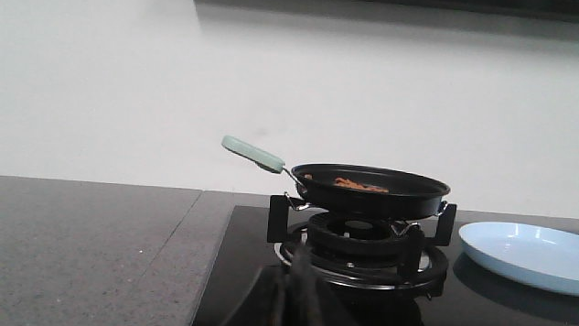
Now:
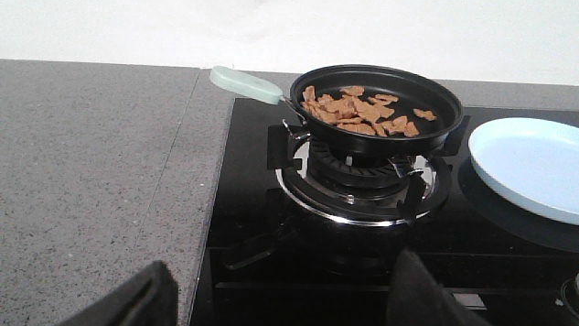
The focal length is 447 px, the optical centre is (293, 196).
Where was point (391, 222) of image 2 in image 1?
[392, 287]
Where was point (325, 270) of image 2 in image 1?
hidden
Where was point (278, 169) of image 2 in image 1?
[277, 243]
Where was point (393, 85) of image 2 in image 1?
[382, 181]
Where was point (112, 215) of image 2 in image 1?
[106, 274]
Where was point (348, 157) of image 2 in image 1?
[346, 233]
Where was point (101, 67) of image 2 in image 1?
[110, 185]
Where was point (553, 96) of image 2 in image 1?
[530, 221]
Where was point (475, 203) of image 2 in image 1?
[473, 281]
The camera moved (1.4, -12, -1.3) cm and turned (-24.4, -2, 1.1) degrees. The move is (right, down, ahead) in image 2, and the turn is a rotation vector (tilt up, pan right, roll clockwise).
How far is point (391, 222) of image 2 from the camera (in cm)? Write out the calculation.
In image 1: (392, 287)
Lens distortion: small
Without the rotation = (392, 287) rotated by (24.4, 2, -1.1) degrees = (409, 91)
Parallax in y = 91 - 222 = -131 px
Pixels from centre = 91 - 196 = -105 px
Depth = (focal length * move down - pixels from centre * move ahead) / parallax = (447 * (-12) - (-105) * (-1.3)) / (-131) = (-5364 - 136.5) / (-131) = -5500.5 / (-131) = 42.0 cm
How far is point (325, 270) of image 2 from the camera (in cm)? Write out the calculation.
In image 1: hidden, so can't triangulate
Depth: about 37.2 cm
